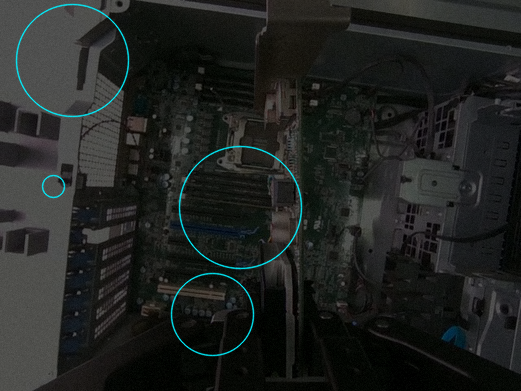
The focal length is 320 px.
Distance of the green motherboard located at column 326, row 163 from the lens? 415mm
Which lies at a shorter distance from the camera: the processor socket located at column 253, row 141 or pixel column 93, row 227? pixel column 93, row 227
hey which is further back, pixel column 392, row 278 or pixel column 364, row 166 pixel column 364, row 166
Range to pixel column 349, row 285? 421mm
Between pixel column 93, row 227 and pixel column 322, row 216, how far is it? 266mm
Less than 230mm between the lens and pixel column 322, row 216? no
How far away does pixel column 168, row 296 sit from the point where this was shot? 410mm
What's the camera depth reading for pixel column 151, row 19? 297mm
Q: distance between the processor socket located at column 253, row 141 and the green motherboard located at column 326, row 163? 98mm
